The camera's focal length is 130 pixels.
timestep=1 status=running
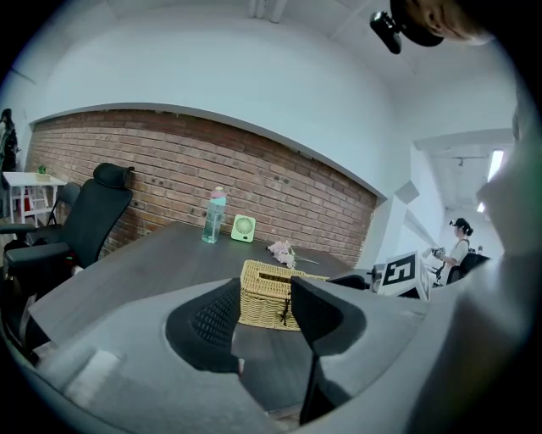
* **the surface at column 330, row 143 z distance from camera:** 78.2 centimetres.
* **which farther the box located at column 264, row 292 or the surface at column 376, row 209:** The surface at column 376, row 209.
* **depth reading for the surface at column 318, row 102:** 71.3 centimetres.
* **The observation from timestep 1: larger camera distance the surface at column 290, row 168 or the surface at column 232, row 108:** The surface at column 290, row 168.
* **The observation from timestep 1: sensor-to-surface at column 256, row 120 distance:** 64.0 centimetres.
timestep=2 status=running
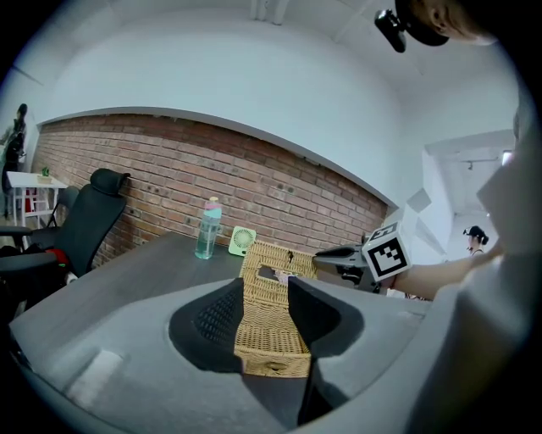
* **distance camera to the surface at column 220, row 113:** 54.3 centimetres.
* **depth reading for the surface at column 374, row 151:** 78.5 centimetres.
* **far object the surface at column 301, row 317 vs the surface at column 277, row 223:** The surface at column 277, row 223.
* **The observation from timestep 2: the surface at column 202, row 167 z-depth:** 68.2 centimetres.
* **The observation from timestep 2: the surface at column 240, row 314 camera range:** 9.8 centimetres.
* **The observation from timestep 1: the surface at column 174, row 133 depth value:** 64.1 centimetres.
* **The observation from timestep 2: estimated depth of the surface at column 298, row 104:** 62.3 centimetres.
